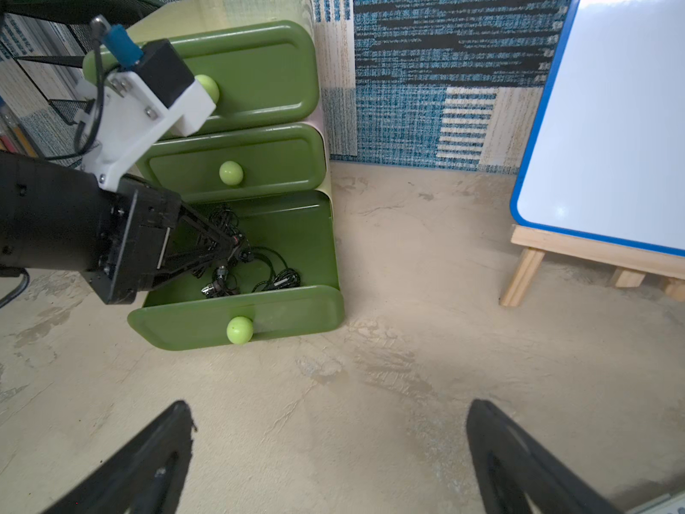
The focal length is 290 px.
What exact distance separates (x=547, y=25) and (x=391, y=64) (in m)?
0.196

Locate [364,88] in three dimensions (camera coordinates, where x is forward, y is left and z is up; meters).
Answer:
(0.475, -0.034, 0.259)

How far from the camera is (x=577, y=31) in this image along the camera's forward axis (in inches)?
8.26

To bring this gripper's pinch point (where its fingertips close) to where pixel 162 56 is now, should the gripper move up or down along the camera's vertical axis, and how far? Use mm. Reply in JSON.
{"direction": "up", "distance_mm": 166}

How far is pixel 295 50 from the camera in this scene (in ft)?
0.790

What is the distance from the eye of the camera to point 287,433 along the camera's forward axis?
247 millimetres

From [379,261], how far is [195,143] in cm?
23.9

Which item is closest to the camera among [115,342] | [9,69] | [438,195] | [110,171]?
[110,171]

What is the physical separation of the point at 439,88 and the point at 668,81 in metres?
0.285

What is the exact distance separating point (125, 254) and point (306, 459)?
196 millimetres

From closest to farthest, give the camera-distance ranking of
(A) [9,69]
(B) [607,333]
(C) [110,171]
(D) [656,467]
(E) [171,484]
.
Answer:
(E) [171,484]
(C) [110,171]
(D) [656,467]
(B) [607,333]
(A) [9,69]

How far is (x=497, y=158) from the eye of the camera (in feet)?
1.588

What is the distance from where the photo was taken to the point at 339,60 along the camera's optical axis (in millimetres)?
459

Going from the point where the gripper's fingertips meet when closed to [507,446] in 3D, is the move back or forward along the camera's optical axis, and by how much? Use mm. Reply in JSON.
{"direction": "back", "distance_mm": 18}

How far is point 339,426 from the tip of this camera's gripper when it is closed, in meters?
0.174

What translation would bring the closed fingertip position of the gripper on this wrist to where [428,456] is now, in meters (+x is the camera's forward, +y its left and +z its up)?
(0.134, -0.070, -0.095)

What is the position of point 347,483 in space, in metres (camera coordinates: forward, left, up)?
(0.222, -0.003, -0.161)

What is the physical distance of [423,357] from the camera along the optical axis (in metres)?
0.281

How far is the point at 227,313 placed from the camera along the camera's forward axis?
26.7cm

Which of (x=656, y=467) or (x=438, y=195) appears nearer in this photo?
(x=656, y=467)

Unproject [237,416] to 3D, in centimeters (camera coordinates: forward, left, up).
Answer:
(25.8, 9.5, -13.4)

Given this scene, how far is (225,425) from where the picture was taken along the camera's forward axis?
253 mm

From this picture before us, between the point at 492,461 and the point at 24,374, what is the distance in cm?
44.7

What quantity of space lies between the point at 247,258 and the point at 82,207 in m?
0.218

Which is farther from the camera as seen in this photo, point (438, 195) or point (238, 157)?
point (438, 195)

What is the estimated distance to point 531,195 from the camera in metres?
0.254

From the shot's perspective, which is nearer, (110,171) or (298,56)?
(110,171)
